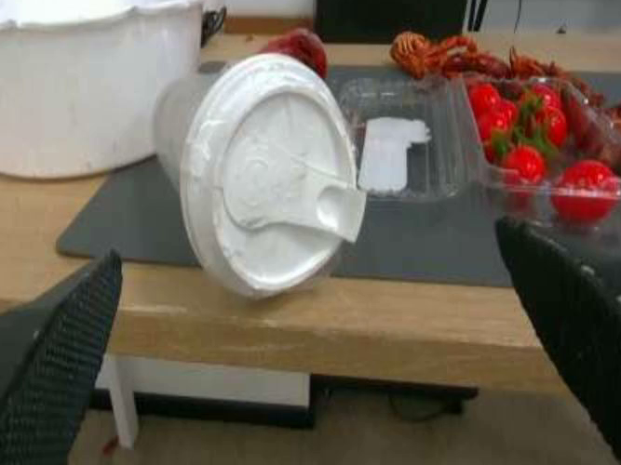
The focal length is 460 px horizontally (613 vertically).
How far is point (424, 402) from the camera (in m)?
1.206
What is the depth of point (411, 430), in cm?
114.1
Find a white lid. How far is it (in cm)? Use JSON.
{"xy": [273, 203], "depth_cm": 20.5}
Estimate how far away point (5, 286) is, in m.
0.252
